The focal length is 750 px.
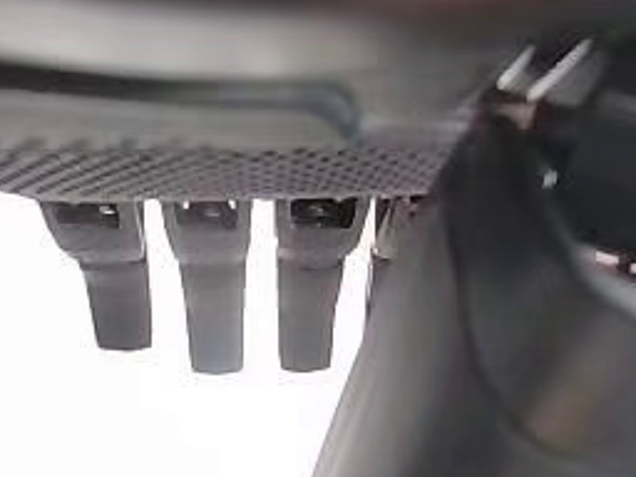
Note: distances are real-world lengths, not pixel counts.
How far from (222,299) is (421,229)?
102 millimetres

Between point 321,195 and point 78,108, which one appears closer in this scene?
point 78,108

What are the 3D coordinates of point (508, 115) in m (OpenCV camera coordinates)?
(0.015, -0.009, 0.064)

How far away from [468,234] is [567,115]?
0.036 feet

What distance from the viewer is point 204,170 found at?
9.5 cm

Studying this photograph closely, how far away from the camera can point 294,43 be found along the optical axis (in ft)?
0.207

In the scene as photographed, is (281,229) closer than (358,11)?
No

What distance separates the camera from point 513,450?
60mm

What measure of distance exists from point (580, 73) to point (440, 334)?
0.022 meters

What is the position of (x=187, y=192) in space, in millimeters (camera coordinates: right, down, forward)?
(-17, -6, 101)

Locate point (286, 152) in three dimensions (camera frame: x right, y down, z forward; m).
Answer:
(-0.003, -0.009, 0.088)

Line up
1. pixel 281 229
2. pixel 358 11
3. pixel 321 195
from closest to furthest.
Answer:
pixel 358 11, pixel 321 195, pixel 281 229

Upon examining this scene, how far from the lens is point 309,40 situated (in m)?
0.063

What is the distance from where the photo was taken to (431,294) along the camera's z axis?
0.065 meters

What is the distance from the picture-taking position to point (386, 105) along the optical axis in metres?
0.070

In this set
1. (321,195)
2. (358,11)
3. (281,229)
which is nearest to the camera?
(358,11)

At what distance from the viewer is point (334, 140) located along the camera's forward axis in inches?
3.21

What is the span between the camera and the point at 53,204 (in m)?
0.119

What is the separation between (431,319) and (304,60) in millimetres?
24

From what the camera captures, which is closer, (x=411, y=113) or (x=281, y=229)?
(x=411, y=113)

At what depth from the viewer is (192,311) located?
170 mm

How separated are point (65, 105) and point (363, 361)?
3.8 cm
